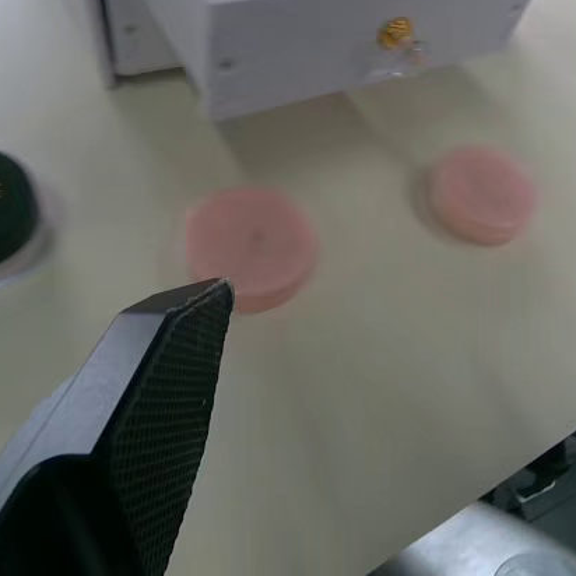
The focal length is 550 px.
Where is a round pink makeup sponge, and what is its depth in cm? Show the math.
Position in the image: (248, 236)
Opposite edges: (186, 250), (316, 250)
Apparent size = 316 - 186 = 130 px
Real size ≈ 5.3 cm
Distance from the camera = focal length · real size / apparent size = 550 · 5.3 / 130 = 22.4 cm
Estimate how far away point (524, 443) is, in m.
0.217
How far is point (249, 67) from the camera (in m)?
0.180
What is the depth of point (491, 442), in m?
0.214
